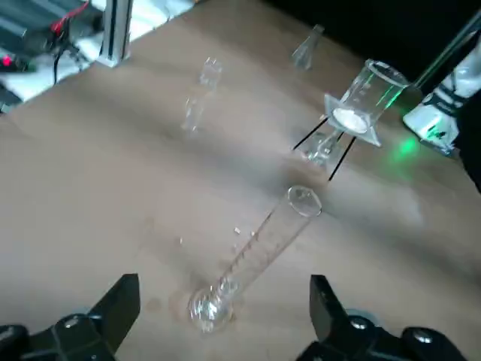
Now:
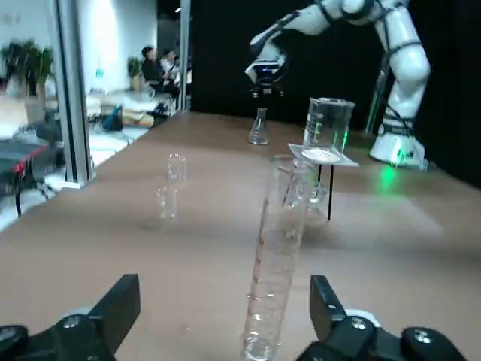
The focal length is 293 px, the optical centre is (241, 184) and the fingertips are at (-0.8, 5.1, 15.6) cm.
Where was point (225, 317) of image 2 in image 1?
[214, 243]
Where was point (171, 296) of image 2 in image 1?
[174, 211]
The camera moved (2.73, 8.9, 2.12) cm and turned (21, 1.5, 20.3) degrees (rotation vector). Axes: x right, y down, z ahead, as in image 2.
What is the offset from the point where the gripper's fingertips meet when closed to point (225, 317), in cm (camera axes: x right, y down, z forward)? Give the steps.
In image 1: (214, 243)
Lens distortion: small
With the camera's turn undone = (214, 243) rotated by (-21, -1.5, -20.3) degrees = (248, 376)
Parallax in y = 376 − 317 = 59 px
Pixels from centre = 376 − 184 = 192 px
Depth = (focal length × move down − pixels from centre × move ahead) ÷ parallax = (293 × 8.9 − 192 × 2.12) ÷ 59 = (2607.7 − 407.04) ÷ 59 = 2200.66 ÷ 59 = 37.3 cm
Right of the camera = (x − centre x) × depth ÷ focal length = (225 − 241) × 37.3 ÷ 293 = -2.0 cm
Down from the camera = (y − centre y) × depth ÷ focal length = (317 − 184) × 37.3 ÷ 293 = 16.9 cm
From the fingertips = (right, down, depth) − fingertips = (-2.0, 16.9, 37.3) − (-0.8, 5.1, 15.6) = (-1.2, 11.8, 21.7) cm
Would the fingertips close on that exact spot? no
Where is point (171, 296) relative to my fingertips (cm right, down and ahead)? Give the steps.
In image 1: (174, 211)
Lens distortion: small
With the camera's turn undone = (174, 211) rotated by (-21, -1.5, -20.3) degrees = (193, 354)
Parallax in y = 354 − 296 = 58 px
Pixels from centre = 354 − 184 = 170 px
Depth = (focal length × move down − pixels from centre × move ahead) ÷ parallax = (293 × 8.9 − 170 × 2.12) ÷ 58 = (2607.7 − 360.4) ÷ 58 = 2247.3 ÷ 58 = 38.7 cm
Right of the camera ≈ -9.4 cm
Down from the camera ≈ 15.0 cm
From the fingertips = (right, down, depth) − fingertips = (-9.4, 15.0, 38.7) − (-0.8, 5.1, 15.6) = (-8.6, 9.9, 23.1) cm
Would the fingertips close on that exact spot? no
